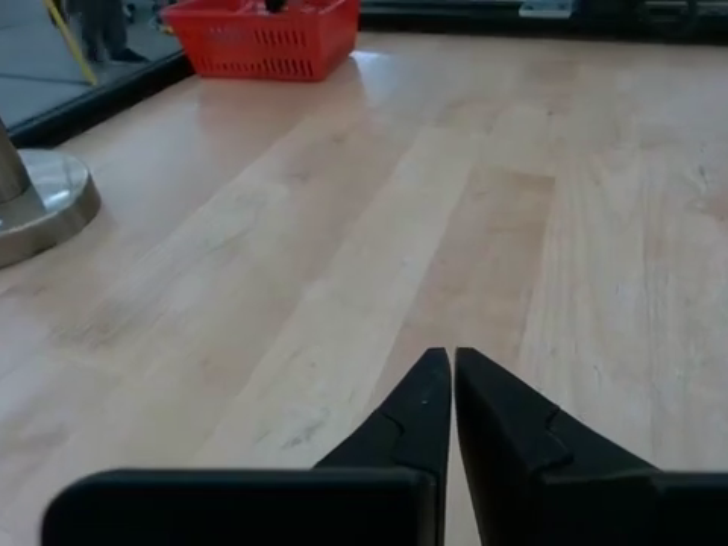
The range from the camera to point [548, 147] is 12.1 inches.
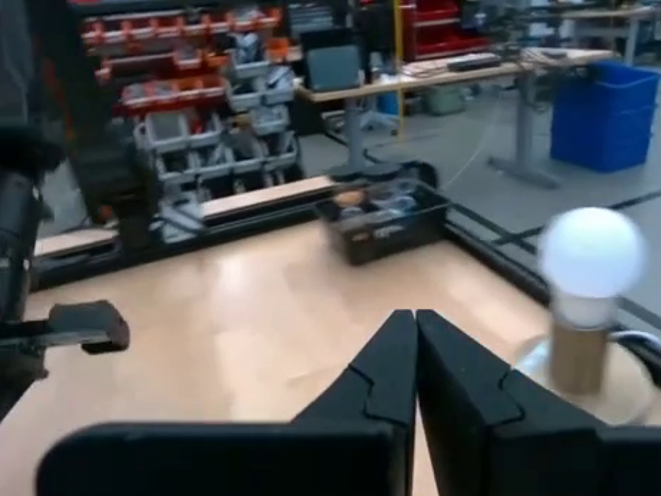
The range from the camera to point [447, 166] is 132.4 inches.
